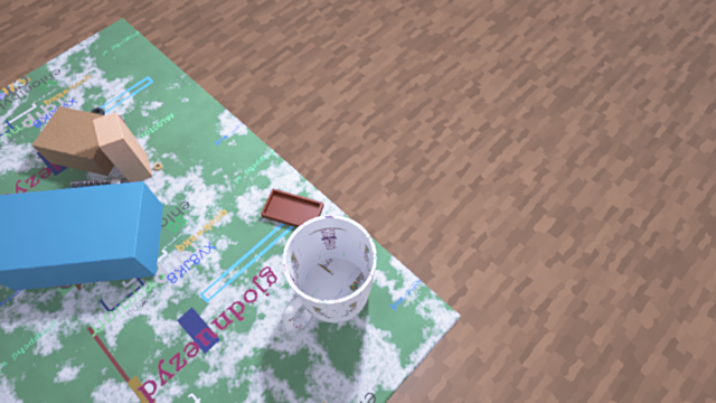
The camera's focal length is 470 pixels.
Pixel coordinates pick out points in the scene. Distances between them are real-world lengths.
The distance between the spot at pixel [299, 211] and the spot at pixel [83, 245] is 0.251 m.
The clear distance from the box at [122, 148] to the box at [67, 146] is 0.011 m.
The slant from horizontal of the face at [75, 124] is 0 degrees.
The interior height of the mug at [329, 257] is 0.101 m.
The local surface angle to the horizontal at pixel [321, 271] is 0 degrees.
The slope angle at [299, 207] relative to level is 1 degree.
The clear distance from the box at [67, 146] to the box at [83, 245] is 0.054 m.
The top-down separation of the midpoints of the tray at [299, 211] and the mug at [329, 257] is 0.120 m.
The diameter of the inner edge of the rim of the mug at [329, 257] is 0.089 m.
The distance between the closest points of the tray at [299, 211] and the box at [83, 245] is 0.130 m.
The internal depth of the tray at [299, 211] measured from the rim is 0.008 m.
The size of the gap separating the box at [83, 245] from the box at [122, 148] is 0.036 m.
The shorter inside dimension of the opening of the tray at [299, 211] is 0.035 m.
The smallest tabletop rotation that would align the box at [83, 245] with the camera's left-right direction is 6 degrees.
